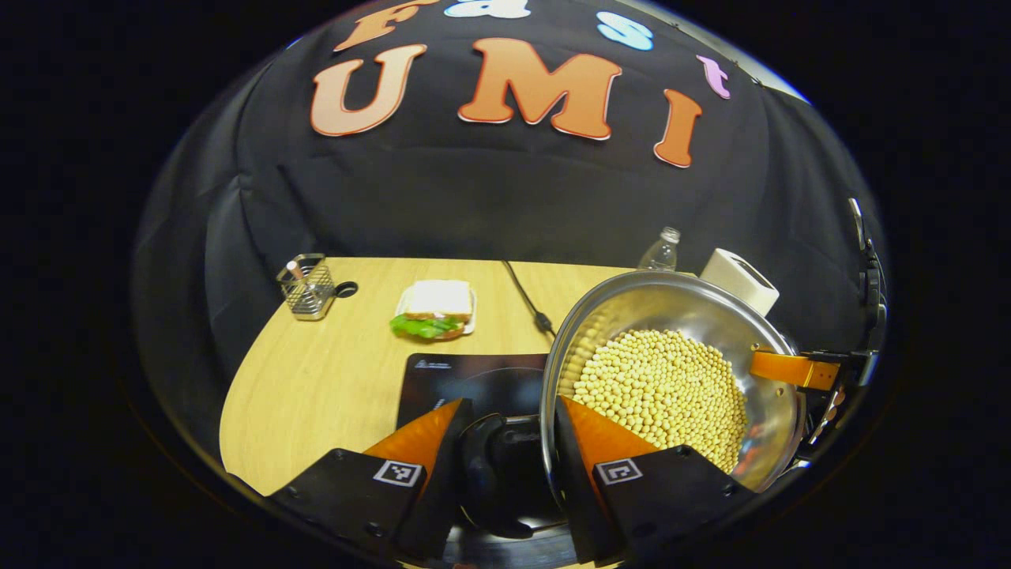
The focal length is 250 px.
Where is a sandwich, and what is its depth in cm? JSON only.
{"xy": [437, 314], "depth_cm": 35.1}
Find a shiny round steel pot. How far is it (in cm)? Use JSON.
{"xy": [644, 299], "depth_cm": 19.2}
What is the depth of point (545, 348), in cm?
37.3
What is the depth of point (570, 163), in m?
0.486
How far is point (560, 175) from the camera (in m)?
0.504
